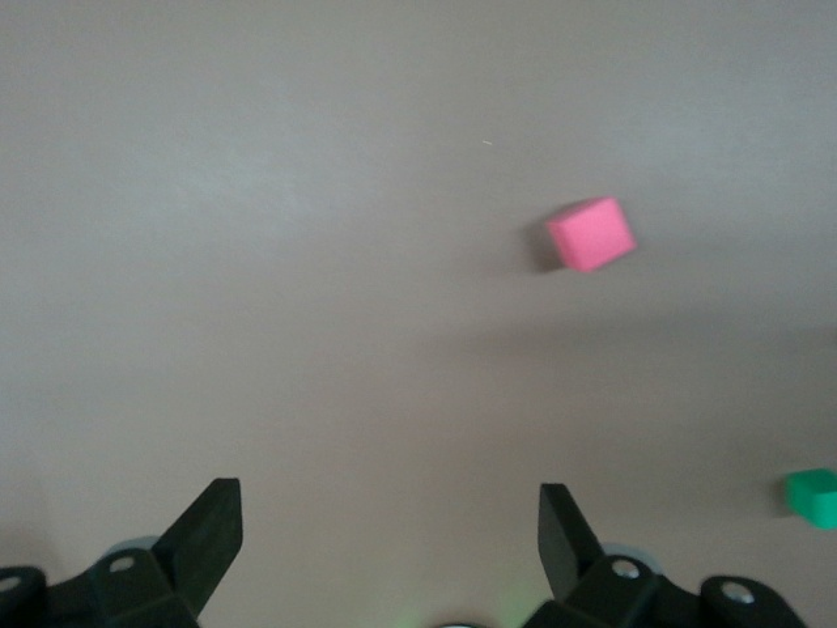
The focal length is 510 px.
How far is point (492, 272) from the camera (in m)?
0.597
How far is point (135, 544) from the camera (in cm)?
66.8
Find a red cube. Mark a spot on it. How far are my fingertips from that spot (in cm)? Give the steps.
Where the fingertips would meet: pixel (390, 511), depth ~ 16.4 cm
Red cube: pixel (590, 234), depth ~ 53.1 cm
Forward = object depth - fingertip depth = 53.1 - 16.4 = 36.7 cm
Right of the fingertips ~ 18.6 cm
Down from the fingertips ~ -15.1 cm
Total distance = sqrt(forward**2 + right**2 + down**2) = sqrt(36.7**2 + 18.6**2 + (-15.1)**2) = 43.8 cm
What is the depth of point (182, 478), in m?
0.650
